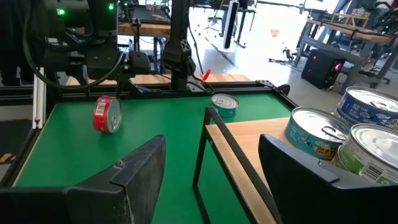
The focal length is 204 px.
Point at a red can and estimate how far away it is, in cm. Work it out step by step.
Pixel: (107, 114)
Edge pixels: (105, 131), (110, 96)
Size in pixels = √((110 − 105)² + (131 − 96)²) = 35 px
True size ≈ 8.1 cm
Distance from the camera = focal length × true size ÷ size in pixels = 204 × 8.1 ÷ 35 = 47.2 cm
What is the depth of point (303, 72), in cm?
347.6
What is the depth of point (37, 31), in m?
0.302
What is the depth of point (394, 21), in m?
2.719
